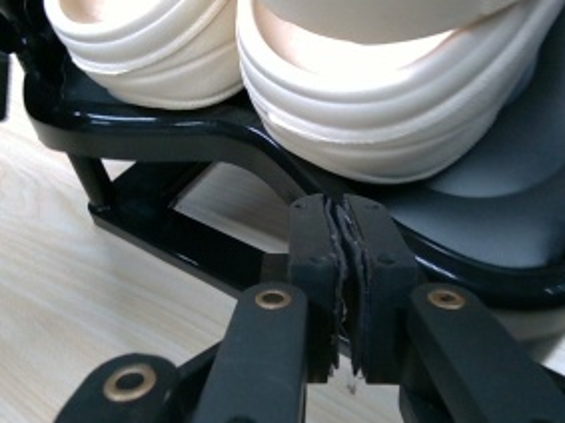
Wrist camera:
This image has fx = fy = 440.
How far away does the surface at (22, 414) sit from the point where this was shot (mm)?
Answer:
Estimated at 211 millimeters.
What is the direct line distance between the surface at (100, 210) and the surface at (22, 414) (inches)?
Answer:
That's roughly 4.8 inches.
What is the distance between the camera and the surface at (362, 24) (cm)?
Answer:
That's 11.1 centimeters.
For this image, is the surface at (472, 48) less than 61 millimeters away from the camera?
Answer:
No.
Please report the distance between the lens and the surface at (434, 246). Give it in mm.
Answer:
It's about 131 millimeters away.
